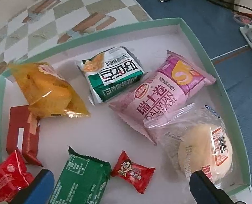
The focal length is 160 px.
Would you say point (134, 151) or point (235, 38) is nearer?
point (134, 151)

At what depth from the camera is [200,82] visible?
158 millimetres

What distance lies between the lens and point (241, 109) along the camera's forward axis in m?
0.177

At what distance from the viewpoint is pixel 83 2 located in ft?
0.968

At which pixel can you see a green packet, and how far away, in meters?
[77,196], 0.124 meters

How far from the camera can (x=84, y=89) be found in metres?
0.205

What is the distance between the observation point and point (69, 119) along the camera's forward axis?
19.1cm

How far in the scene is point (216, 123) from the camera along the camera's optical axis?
0.129m

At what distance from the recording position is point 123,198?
0.151 metres

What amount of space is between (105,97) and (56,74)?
6.4 centimetres

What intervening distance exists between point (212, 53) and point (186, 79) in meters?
0.102

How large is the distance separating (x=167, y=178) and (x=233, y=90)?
0.148 metres

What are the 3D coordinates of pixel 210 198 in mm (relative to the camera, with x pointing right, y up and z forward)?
(47, -51, 68)

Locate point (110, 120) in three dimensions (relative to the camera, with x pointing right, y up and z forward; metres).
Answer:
(-0.018, -0.021, 0.185)

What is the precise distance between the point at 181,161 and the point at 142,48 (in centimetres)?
15.9

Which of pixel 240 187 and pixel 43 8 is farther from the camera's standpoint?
pixel 43 8

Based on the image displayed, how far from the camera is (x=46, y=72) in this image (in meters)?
0.166

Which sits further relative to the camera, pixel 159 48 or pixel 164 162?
pixel 159 48
